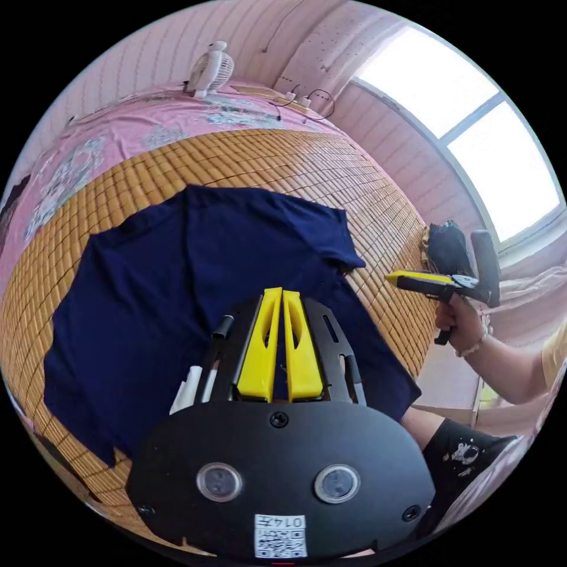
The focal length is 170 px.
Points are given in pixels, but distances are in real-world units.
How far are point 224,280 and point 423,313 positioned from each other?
0.561 metres

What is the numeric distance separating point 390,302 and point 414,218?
2.044 ft

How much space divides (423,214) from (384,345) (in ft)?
4.868

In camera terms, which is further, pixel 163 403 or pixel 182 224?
pixel 182 224

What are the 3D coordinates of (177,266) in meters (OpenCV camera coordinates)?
(-0.152, -0.030, 0.203)

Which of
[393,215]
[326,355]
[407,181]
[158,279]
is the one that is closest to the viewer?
[326,355]

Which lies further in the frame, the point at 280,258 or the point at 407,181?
the point at 407,181

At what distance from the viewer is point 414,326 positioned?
0.379m

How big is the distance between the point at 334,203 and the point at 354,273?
19.7cm

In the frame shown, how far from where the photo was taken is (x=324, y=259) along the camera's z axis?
29.3cm

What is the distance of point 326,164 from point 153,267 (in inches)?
22.00

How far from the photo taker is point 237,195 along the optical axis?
0.845ft

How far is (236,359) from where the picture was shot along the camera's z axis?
0.230ft

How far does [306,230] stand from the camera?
0.995 feet

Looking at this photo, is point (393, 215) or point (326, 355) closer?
point (326, 355)

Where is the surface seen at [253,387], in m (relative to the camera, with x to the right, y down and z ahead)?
(-0.013, 0.040, 0.060)

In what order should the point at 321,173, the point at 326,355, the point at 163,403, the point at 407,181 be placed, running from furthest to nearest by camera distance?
the point at 407,181 > the point at 321,173 > the point at 163,403 > the point at 326,355

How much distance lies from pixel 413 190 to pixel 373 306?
4.692 feet

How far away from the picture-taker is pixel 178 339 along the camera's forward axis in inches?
6.96

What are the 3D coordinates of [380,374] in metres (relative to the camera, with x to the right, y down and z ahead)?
(0.188, 0.171, 0.275)

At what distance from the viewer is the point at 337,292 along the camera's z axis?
0.288 m

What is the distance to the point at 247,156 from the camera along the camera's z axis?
32.8 centimetres

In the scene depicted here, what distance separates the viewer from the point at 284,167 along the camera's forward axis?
14.28 inches
